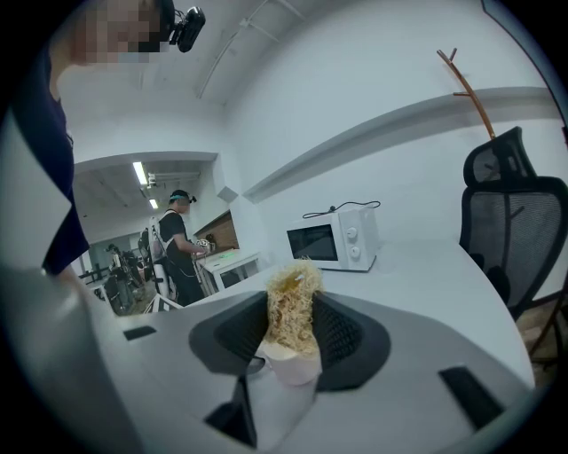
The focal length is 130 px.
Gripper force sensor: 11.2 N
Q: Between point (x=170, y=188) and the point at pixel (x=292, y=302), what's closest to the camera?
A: The point at pixel (x=292, y=302).
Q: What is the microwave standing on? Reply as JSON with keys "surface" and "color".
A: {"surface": "table", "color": "white"}
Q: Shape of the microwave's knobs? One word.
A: Round
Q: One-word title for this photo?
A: Gripping
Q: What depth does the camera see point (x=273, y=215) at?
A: 151 cm.
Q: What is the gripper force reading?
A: 11.2 N
